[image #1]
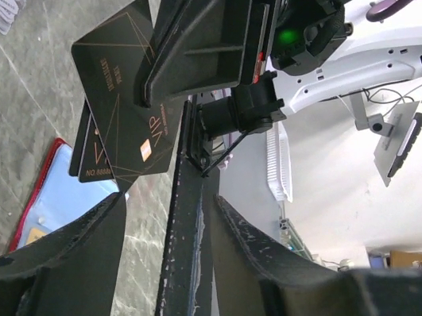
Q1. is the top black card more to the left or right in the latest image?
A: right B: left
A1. B

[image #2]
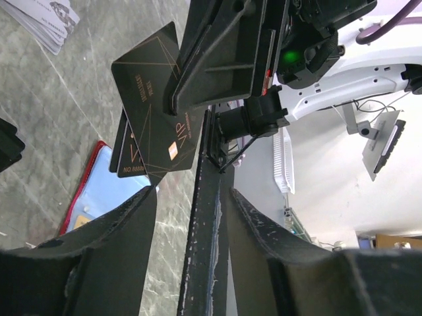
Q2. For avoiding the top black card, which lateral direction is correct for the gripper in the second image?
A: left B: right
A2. B

